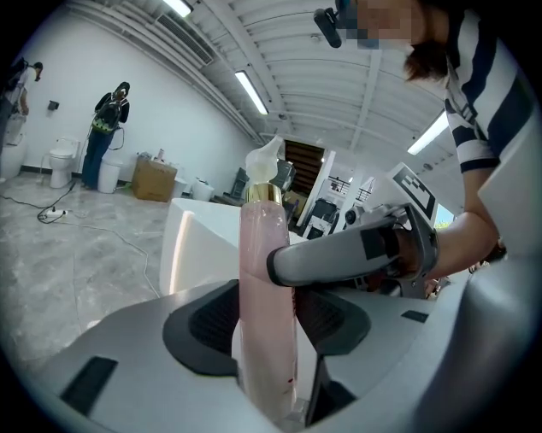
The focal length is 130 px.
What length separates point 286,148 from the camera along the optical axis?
3.919 meters

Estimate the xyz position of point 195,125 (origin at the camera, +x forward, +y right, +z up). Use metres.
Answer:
(2.392, -1.771, 2.149)

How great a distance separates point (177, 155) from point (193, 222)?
3.030 metres

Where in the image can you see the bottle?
[265, 288]

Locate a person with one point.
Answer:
[108,127]

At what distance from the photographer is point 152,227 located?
1.073m

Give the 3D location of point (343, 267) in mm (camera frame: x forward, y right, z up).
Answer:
(78, 49, -35)

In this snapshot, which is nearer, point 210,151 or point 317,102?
point 317,102

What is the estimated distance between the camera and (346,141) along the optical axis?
2.697 meters

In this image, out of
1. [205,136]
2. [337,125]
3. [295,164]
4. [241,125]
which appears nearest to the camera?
[337,125]

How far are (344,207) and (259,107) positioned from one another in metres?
2.882

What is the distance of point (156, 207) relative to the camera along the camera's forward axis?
5.005 feet

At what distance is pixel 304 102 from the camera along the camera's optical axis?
208.2 centimetres

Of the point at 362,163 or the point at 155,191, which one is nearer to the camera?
the point at 155,191

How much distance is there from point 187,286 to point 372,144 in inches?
151.20

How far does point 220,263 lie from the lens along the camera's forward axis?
0.384m

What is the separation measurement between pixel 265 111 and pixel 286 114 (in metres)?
0.491

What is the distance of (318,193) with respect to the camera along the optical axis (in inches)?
130.06

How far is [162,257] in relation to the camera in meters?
0.523
